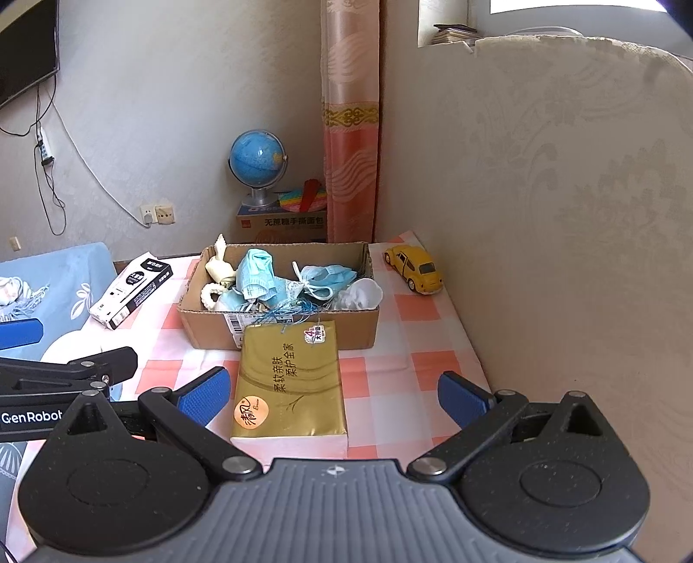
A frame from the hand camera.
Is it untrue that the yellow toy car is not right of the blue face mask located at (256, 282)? yes
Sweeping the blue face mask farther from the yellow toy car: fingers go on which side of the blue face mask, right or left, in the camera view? right
